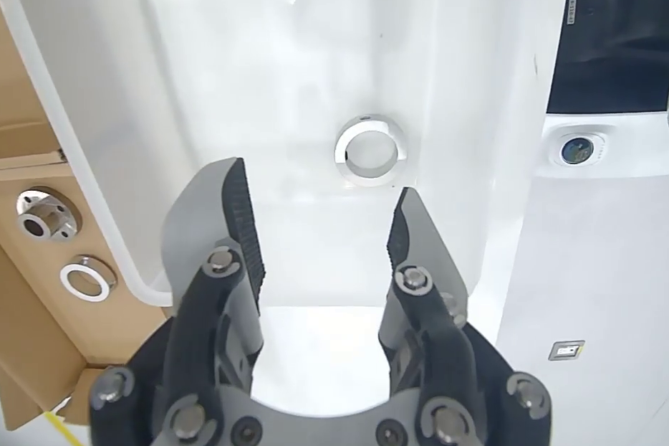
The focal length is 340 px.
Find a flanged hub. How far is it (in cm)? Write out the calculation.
Location: (44, 221)
Edges: (46, 239), (51, 192)
Size in the image = √((51 - 46)² + (239 - 192)²) = 47 px
Physical size ≈ 4.1 cm
Depth = focal length × physical size / size in the image = 340 × 4.1 / 47 = 29.7 cm
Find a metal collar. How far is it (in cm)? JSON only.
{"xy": [369, 152], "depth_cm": 24.2}
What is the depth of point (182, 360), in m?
0.068
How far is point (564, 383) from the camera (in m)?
1.559
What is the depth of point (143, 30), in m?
0.216
